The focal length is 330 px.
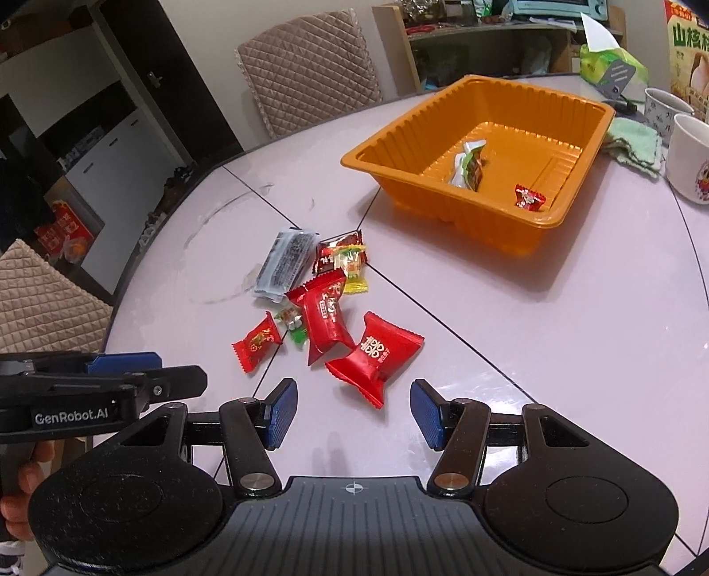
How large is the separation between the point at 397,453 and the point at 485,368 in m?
0.085

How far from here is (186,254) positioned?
431 millimetres

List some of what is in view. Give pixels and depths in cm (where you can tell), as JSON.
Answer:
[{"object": "grey-black packet", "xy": [286, 264], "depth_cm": 30.7}, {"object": "red pillow pack", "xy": [375, 352], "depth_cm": 22.0}, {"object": "large red packet", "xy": [326, 321], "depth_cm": 23.9}, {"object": "small red candy", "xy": [530, 200], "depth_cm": 25.9}, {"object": "green cloth", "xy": [634, 144]}, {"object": "white-green wrapper", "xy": [470, 164], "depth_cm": 30.0}]

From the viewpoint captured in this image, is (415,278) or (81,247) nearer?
(415,278)

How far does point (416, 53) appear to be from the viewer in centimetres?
101.5

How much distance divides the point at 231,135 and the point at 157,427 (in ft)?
10.415

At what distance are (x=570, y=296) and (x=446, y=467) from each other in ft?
0.739

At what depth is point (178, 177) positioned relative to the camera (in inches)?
99.64

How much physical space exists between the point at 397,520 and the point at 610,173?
419 mm

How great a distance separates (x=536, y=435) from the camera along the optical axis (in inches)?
2.71

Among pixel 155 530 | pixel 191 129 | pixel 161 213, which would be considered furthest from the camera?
pixel 191 129

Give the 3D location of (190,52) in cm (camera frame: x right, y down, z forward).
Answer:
(-66.3, -103.2, 92.3)

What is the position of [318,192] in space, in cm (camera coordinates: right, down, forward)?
(-4.4, -14.5, 40.4)

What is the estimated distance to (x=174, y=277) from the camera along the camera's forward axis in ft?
1.336

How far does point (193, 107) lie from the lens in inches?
91.61

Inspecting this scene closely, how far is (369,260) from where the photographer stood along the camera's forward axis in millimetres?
308

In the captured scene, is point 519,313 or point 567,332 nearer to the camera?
point 567,332

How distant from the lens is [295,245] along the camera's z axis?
12.47 inches
